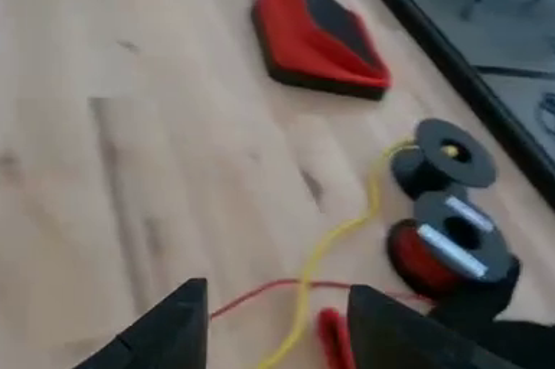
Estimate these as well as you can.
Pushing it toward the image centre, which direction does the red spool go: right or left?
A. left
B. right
A. left
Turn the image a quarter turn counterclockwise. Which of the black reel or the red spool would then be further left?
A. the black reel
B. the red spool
A. the black reel
